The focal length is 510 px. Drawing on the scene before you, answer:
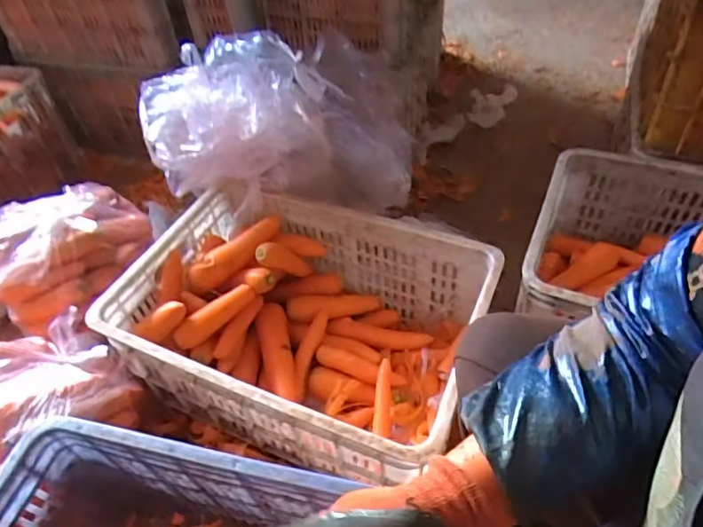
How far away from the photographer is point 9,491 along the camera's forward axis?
58.8cm

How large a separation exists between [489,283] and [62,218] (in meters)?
0.69

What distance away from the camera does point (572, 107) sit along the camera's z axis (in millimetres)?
1627

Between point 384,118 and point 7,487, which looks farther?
point 384,118

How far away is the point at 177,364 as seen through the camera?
26.79 inches

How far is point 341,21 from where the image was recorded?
123.2 centimetres

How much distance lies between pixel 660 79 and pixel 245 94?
696 mm

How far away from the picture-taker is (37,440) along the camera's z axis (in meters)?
0.62

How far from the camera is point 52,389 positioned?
2.388ft

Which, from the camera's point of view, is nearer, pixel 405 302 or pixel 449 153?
pixel 405 302

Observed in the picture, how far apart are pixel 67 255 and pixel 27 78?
0.85 meters

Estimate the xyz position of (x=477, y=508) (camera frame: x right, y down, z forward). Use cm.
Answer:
(7.6, 14.9, 31.2)

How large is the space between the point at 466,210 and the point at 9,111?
117.9cm

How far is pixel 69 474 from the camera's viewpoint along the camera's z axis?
0.67m

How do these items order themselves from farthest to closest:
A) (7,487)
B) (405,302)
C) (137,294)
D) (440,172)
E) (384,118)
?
(440,172)
(384,118)
(405,302)
(137,294)
(7,487)

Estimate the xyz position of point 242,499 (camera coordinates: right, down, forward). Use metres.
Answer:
(-0.135, 0.293, 0.637)

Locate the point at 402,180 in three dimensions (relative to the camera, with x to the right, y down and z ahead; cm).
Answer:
(11.6, -18.8, 116.1)

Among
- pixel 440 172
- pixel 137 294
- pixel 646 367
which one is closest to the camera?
pixel 646 367

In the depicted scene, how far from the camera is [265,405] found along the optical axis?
0.64 metres

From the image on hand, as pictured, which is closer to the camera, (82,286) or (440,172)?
(82,286)

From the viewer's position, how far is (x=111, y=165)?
155.3 centimetres

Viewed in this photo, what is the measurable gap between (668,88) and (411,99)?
2.272ft

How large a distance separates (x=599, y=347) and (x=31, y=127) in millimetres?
1483
